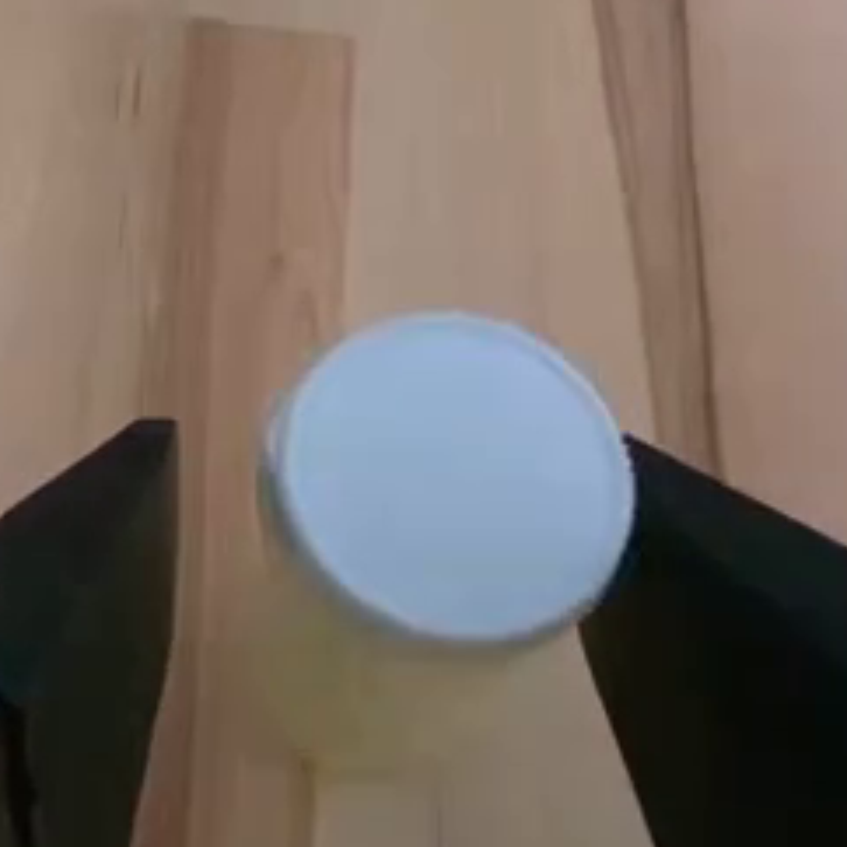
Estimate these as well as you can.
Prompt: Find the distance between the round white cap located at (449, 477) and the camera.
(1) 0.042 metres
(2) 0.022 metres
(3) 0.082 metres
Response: 3

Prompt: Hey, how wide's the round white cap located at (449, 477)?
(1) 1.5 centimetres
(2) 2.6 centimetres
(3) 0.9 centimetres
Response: 2

